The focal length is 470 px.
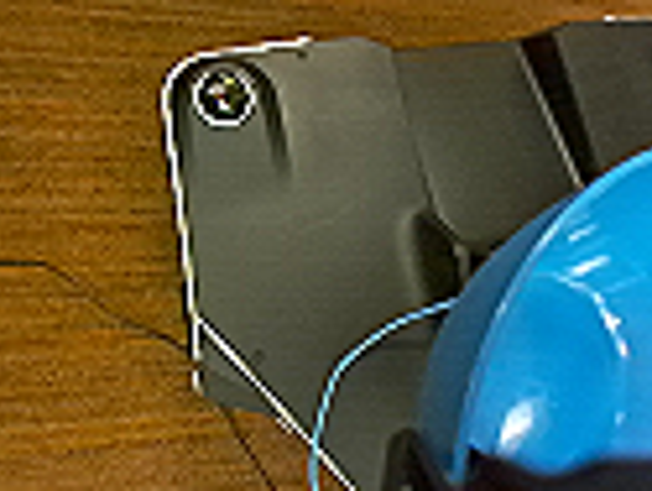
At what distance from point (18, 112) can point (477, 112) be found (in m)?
0.599

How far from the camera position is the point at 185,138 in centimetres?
44.1

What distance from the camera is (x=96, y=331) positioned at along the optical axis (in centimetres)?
54.4

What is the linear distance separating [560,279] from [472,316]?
0.064 metres

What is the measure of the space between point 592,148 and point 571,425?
416 millimetres

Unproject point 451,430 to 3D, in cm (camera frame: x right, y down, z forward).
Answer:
(3.2, 4.8, 12.0)

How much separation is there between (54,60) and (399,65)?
1.338 ft

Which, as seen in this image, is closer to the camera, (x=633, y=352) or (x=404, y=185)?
(x=633, y=352)

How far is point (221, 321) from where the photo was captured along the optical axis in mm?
402

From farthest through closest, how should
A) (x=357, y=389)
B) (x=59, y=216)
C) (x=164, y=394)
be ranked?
1. (x=164, y=394)
2. (x=59, y=216)
3. (x=357, y=389)

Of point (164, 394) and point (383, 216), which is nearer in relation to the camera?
point (383, 216)

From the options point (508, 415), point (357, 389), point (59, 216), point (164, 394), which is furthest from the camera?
point (164, 394)

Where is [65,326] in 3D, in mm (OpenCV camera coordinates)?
(-288, 90, 531)

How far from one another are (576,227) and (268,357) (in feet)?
0.936

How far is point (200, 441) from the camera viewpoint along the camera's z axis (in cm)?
71.6

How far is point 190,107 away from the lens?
1.464ft

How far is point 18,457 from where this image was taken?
2.141 ft

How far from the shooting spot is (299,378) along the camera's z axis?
15.56 inches

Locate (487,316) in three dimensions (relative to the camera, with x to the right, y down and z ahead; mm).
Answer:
(43, 19, 125)

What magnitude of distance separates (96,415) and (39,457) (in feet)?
0.860

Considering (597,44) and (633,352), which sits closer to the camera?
(633,352)

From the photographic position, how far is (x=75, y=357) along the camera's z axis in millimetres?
607

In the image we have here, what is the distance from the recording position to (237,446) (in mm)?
723
